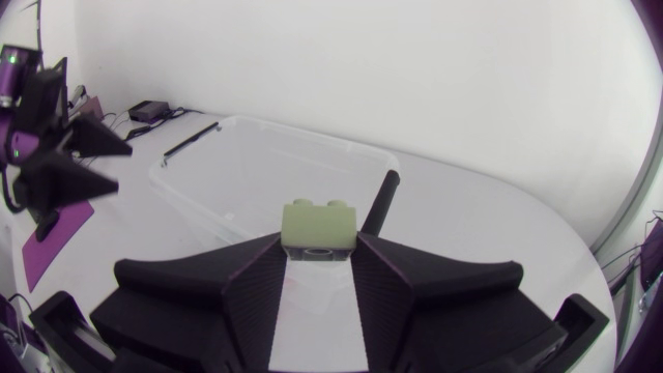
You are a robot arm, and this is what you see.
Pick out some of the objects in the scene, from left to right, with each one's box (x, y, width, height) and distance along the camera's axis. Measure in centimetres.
black box: [128, 101, 42, 22]; 76.5 cm
clear plastic tray: [149, 116, 250, 127]; 41.3 cm

